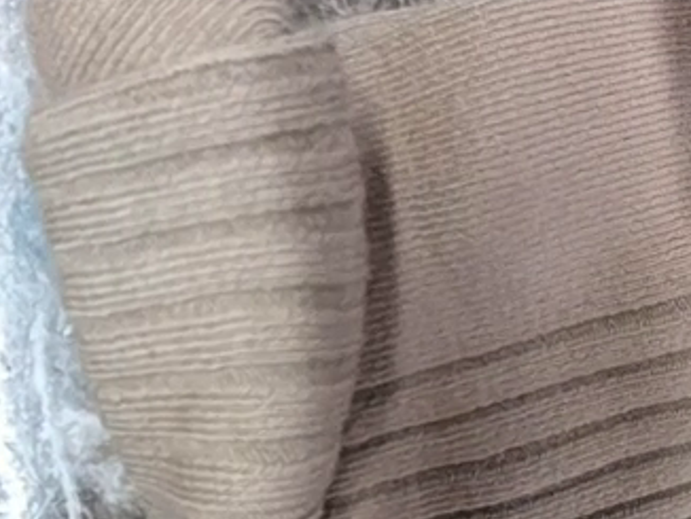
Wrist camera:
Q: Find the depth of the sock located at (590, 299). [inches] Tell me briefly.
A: The distance between the lens and the sock located at (590, 299) is 3.7 in.
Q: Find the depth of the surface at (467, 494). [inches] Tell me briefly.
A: The distance between the lens and the surface at (467, 494) is 3.6 in.
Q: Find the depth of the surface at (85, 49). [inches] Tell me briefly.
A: The distance between the lens and the surface at (85, 49) is 2.4 in.
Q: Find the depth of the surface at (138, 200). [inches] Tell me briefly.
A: The distance between the lens and the surface at (138, 200) is 2.5 in.
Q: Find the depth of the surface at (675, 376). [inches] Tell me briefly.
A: The distance between the lens and the surface at (675, 376) is 3.8 in.
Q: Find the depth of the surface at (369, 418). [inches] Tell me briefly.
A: The distance between the lens and the surface at (369, 418) is 3.4 in.
